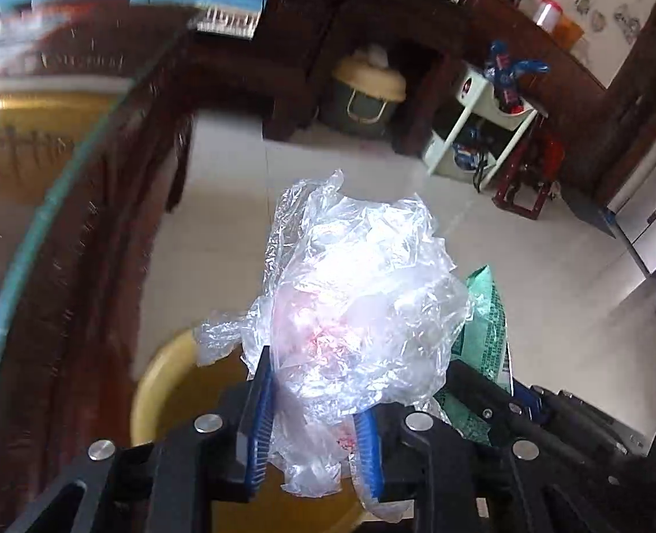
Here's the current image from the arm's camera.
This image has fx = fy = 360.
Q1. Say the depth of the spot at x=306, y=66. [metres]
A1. Around 1.075 m.

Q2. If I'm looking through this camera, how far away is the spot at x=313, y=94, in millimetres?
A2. Around 1208 mm.

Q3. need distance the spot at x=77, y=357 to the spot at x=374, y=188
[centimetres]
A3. Around 115.0 cm.

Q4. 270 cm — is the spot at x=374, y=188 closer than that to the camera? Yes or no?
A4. Yes.

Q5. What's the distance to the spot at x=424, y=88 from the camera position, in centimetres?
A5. Around 131.0 cm.

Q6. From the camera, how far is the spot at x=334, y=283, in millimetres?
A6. Around 111 mm.

